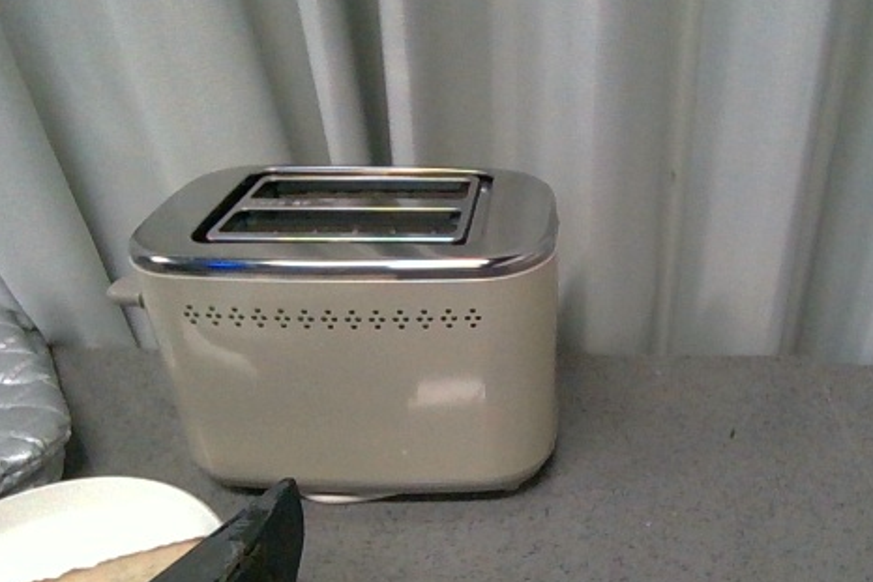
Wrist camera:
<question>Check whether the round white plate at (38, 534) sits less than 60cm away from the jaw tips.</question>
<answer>yes</answer>
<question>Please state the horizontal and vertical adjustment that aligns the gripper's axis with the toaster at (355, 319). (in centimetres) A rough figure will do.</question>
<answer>11 to the left and 13 down</answer>
